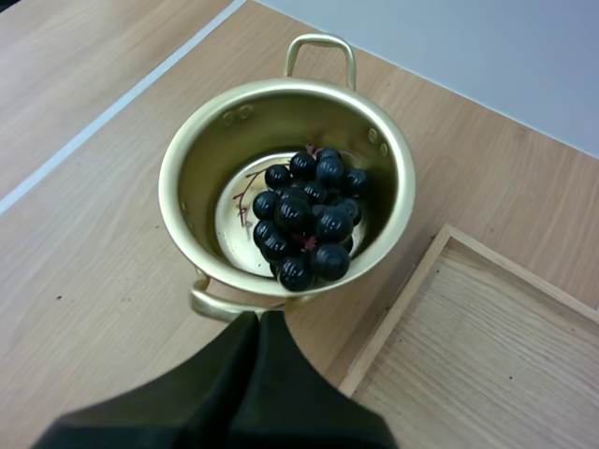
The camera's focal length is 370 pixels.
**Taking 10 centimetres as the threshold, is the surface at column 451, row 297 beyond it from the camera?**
yep

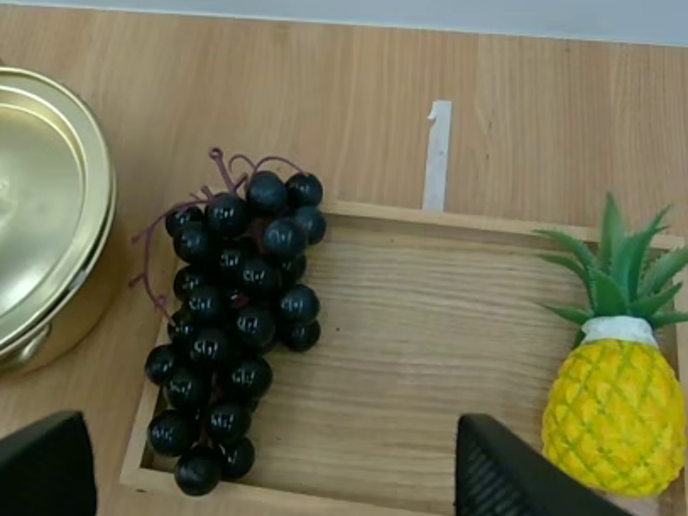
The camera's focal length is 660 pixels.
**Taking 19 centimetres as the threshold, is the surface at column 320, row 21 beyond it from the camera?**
yep

